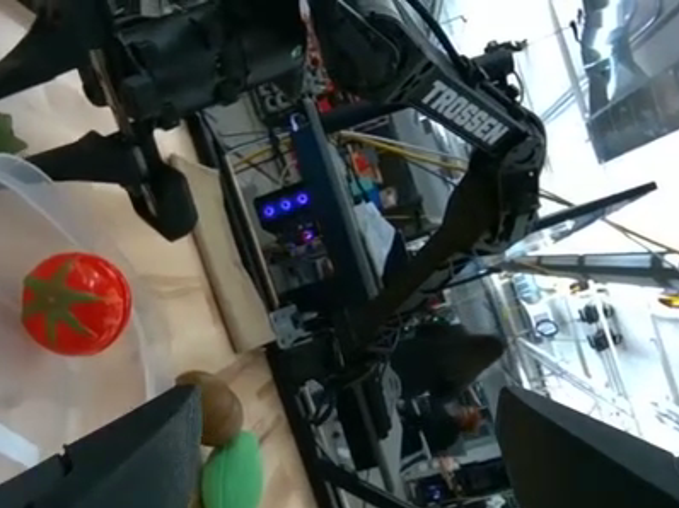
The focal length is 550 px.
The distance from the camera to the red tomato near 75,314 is 10.2 inches.
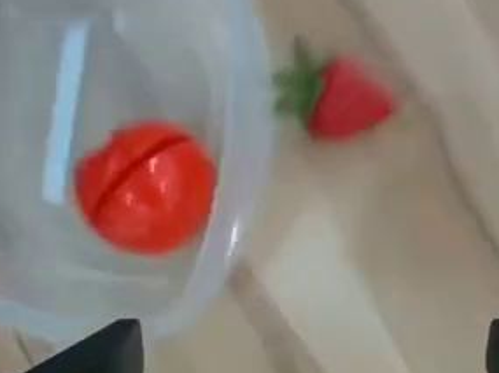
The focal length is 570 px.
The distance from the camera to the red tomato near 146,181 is 8.2 inches.
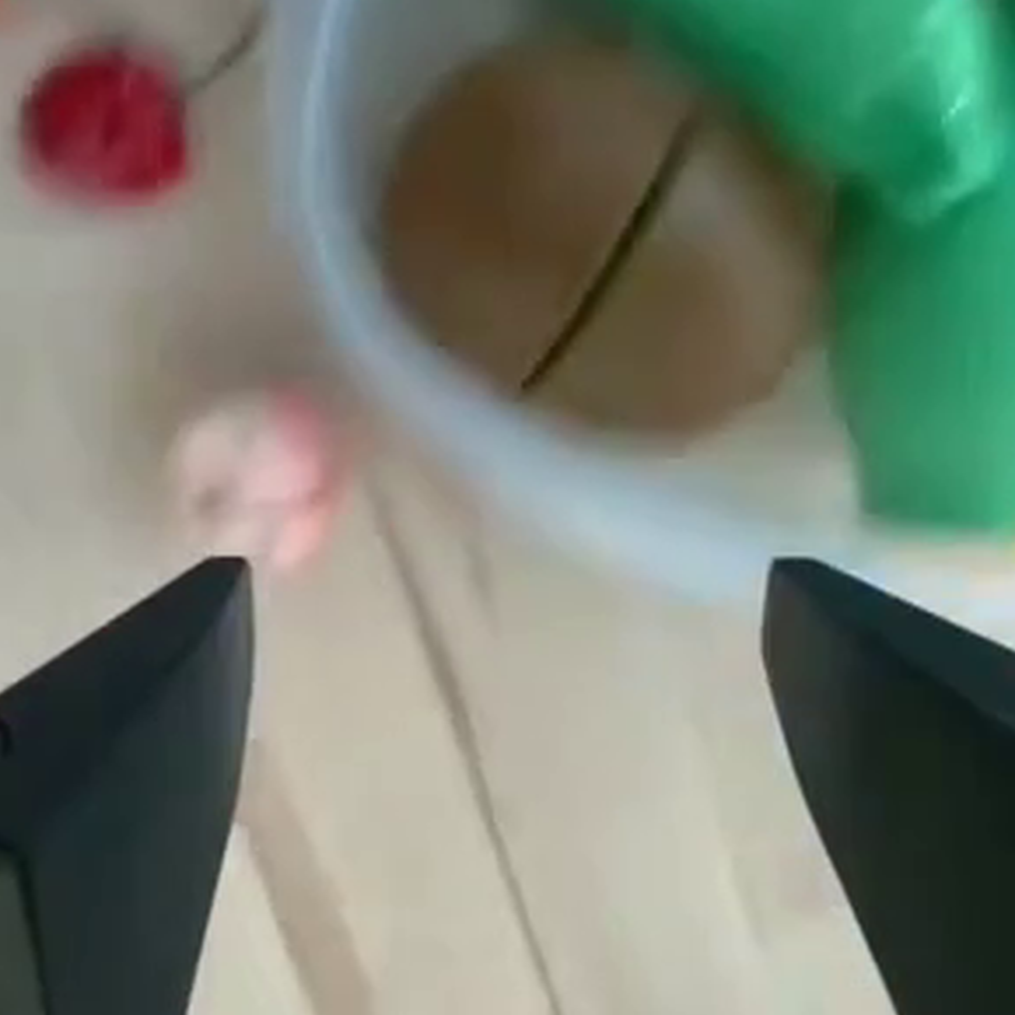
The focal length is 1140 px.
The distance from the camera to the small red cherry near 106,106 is 6.8 inches.
